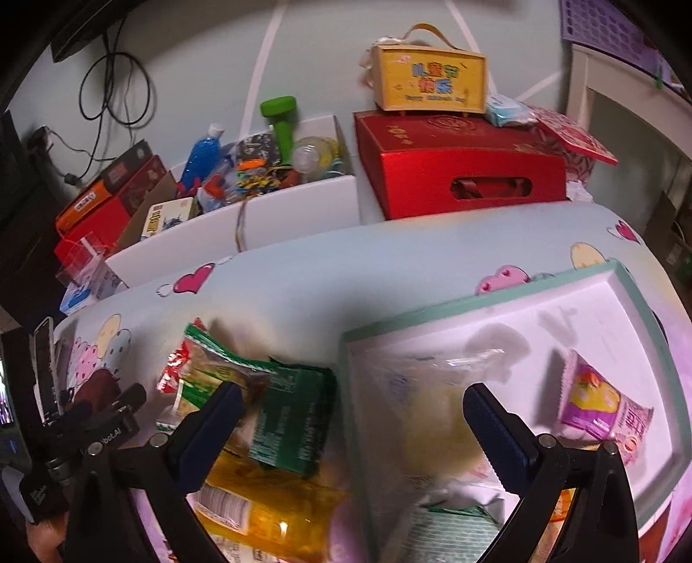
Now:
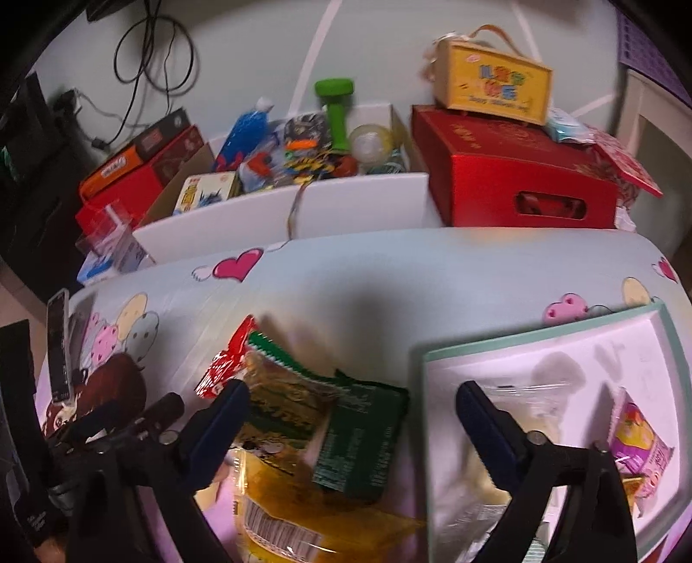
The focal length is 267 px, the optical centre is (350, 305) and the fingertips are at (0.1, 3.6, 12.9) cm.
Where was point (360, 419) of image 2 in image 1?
[287, 397]
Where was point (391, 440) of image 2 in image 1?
[314, 415]
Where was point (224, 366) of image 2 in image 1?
[178, 363]
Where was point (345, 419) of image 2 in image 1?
[274, 399]
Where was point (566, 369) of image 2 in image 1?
[506, 339]
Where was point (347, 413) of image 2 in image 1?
[275, 393]
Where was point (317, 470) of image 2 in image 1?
[252, 447]
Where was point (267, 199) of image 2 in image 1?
[216, 217]
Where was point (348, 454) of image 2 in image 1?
[278, 430]
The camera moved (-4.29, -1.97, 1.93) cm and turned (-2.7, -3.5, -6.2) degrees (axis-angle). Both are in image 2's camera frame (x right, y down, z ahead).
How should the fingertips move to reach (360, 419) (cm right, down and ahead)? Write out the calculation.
Match in image 1: (287, 397)
Lens distortion: too large to triangulate
Depth by eye ≈ 14.9 cm
Right of the camera ≈ 0.6 cm
Down from the camera ≈ 6.8 cm
Offset = (right, down, depth) − fingertips = (0.6, 6.8, 14.9) − (0.1, 3.6, 12.9) = (0.5, 3.2, 2.0) cm
Between the fingers? no
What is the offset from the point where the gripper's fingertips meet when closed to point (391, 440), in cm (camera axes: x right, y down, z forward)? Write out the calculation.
Match in image 1: (314, 415)
Lens distortion: too large to triangulate
Depth by eye ≈ 14.0 cm
Right of the camera ≈ 2.4 cm
Down from the camera ≈ 7.9 cm
Offset = (right, down, depth) − fingertips = (2.4, 7.9, 14.0) − (0.1, 3.6, 12.9) = (2.3, 4.3, 1.1) cm
Between the fingers? no
